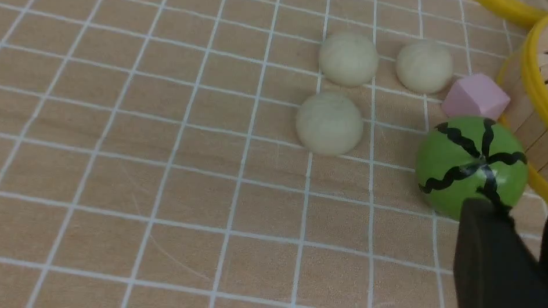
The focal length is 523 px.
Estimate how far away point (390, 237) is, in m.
0.364
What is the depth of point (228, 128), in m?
0.391
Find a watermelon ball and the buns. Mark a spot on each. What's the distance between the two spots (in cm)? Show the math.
Watermelon ball: pixel (472, 168), depth ≈ 33.6 cm
Buns: pixel (329, 122), depth ≈ 37.4 cm
Difference across the image ≈ 9.4 cm
Depth difference = 37.4 − 33.6 = 3.8 cm
Straight-line distance = √(difference across the image² + depth difference²) = √(9.4² + 3.8²) = 10.1 cm
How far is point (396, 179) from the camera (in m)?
0.397
